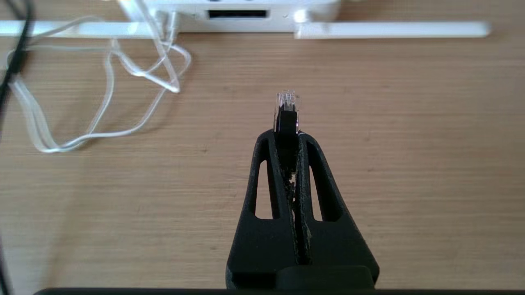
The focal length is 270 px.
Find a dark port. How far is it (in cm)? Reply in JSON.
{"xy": [238, 13], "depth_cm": 24.3}
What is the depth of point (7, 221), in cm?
21.3
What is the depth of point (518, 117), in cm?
22.4
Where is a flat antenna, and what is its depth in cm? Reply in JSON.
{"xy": [390, 28], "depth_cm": 24.8}
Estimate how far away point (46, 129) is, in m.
0.24
